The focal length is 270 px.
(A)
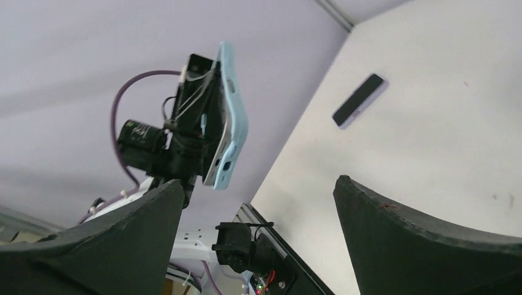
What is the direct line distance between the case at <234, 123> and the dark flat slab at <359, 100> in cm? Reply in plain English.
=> distance from the case at <234, 123> to the dark flat slab at <359, 100> is roughly 52.1 cm
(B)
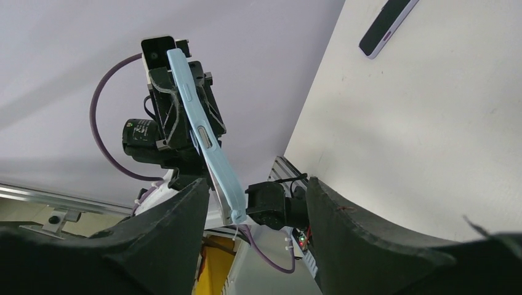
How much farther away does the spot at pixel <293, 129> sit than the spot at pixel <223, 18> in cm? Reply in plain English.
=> Seen from the camera, the spot at pixel <293, 129> lies further off than the spot at pixel <223, 18> by about 14.1 cm.
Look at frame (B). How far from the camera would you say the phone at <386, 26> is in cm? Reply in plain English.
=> The camera is separated from the phone at <386, 26> by 51.0 cm.
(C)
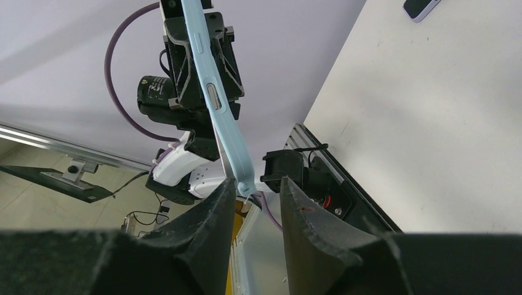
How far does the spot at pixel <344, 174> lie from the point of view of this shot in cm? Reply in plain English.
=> Seen from the camera, the spot at pixel <344, 174> lies at a depth of 52.9 cm.
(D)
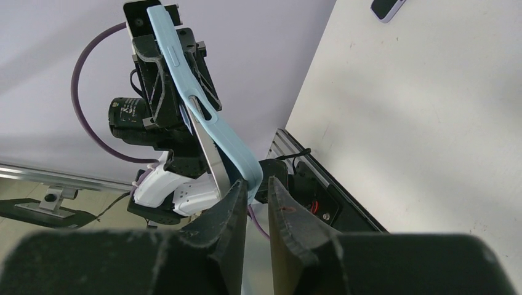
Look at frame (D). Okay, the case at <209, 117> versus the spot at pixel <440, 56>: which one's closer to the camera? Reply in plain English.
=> Weighing the case at <209, 117> against the spot at pixel <440, 56> for camera distance, the nearer is the case at <209, 117>.
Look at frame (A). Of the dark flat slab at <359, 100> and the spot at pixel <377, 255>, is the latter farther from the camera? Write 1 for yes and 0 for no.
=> 0
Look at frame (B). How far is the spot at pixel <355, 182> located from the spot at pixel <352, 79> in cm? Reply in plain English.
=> The Euclidean distance from the spot at pixel <355, 182> to the spot at pixel <352, 79> measures 24.4 cm.
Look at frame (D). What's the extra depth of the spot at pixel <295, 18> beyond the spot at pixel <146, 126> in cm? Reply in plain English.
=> From the viewpoint, the spot at pixel <295, 18> is farther than the spot at pixel <146, 126> by approximately 38.4 cm.
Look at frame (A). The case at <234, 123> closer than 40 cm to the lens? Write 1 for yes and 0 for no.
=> 1
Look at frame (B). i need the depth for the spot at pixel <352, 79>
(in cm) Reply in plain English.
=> Along the camera's viewing axis, the spot at pixel <352, 79> is 59.2 cm out.
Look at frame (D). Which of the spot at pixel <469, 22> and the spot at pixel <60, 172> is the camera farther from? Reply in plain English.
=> Of the spot at pixel <469, 22> and the spot at pixel <60, 172>, the more distant from the viewpoint is the spot at pixel <60, 172>.
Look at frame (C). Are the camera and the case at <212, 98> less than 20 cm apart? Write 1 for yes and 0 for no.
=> 1
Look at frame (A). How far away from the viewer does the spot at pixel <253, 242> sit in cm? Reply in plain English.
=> The depth at the spot at pixel <253, 242> is 58.1 cm.
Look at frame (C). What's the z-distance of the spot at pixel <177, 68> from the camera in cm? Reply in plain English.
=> The camera sees the spot at pixel <177, 68> at a depth of 26.9 cm.
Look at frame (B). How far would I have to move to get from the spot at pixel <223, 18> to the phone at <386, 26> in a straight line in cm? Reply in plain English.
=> The direct distance between the spot at pixel <223, 18> and the phone at <386, 26> works out to 41.6 cm.
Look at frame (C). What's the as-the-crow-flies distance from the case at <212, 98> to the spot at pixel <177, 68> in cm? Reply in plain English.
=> Straight-line distance, the case at <212, 98> to the spot at pixel <177, 68>: 13.6 cm.
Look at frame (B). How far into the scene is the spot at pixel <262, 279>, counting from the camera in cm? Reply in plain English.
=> The spot at pixel <262, 279> lies at roughly 70.1 cm from the camera.
